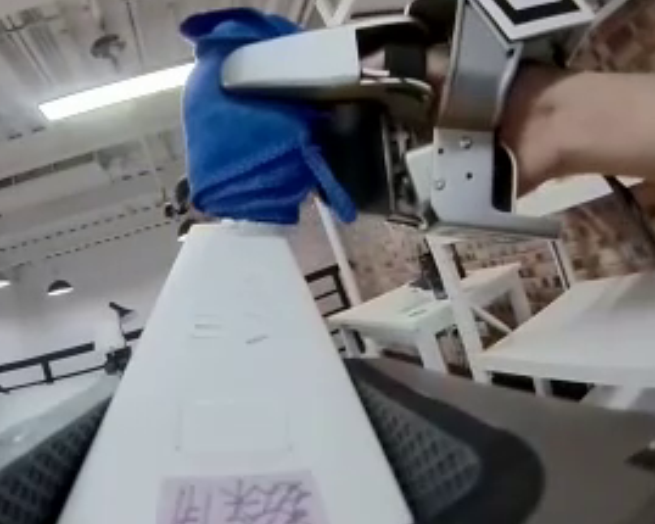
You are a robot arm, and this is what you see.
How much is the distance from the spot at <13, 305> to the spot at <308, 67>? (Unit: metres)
I'd say 5.102 m.
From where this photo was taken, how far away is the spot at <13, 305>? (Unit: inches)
137.8 in or so.
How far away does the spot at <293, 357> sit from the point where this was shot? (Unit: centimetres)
10.5 cm from the camera.
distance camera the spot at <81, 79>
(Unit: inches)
Approximately 80.5 in.
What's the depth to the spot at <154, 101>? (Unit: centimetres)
262.0 cm or so.
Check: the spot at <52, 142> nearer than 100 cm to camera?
No.
